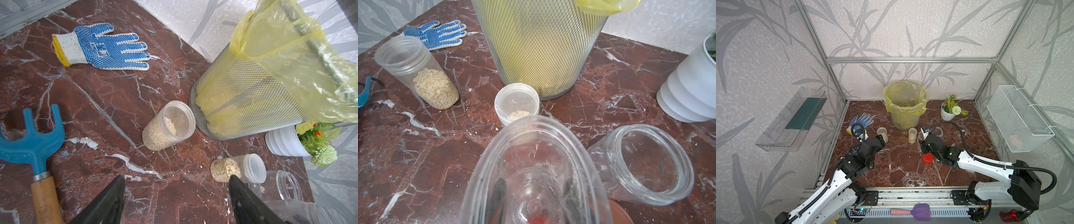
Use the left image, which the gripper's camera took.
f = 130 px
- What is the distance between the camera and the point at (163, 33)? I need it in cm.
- 46.9 cm
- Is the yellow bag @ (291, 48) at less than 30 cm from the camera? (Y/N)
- Y
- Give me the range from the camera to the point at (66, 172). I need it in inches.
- 8.2 in
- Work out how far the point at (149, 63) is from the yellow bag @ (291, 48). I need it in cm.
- 32.7 cm
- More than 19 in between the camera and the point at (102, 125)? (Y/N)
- N
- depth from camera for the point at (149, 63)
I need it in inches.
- 15.0 in
